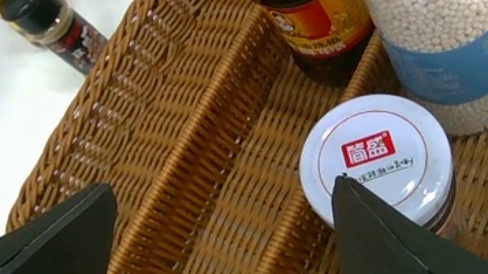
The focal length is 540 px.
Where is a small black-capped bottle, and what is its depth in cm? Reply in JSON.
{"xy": [29, 7], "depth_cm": 38.6}
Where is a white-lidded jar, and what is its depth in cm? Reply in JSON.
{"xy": [382, 141], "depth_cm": 22.0}
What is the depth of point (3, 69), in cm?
54.2
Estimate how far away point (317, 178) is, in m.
0.224
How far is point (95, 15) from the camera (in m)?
0.514
